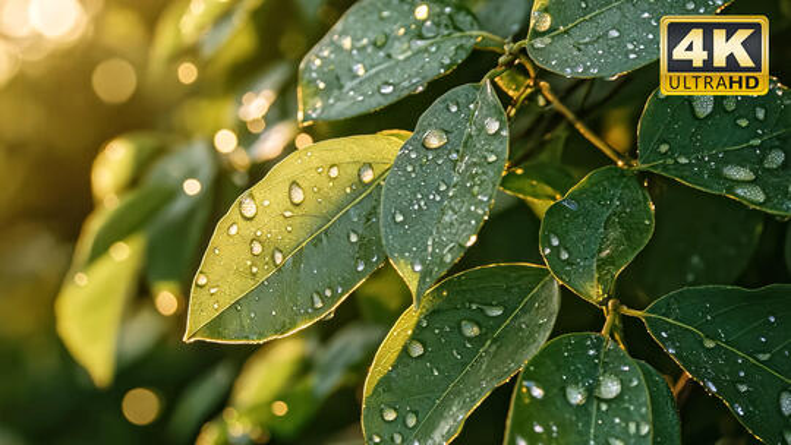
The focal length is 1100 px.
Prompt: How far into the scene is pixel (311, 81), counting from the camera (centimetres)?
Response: 35.0 centimetres

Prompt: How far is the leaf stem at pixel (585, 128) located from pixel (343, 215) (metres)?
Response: 0.091 metres

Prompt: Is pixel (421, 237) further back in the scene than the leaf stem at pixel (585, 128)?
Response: No

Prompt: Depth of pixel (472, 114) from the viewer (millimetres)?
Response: 313 millimetres

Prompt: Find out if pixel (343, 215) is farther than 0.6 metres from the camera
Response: No

